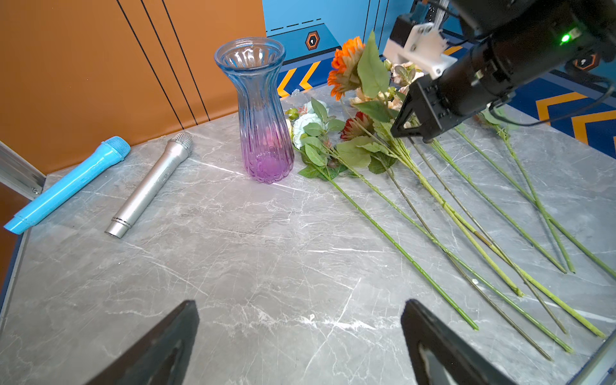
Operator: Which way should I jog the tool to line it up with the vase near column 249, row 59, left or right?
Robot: Hmm, left.
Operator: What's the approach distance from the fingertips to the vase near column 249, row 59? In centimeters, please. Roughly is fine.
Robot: Roughly 32 centimeters.
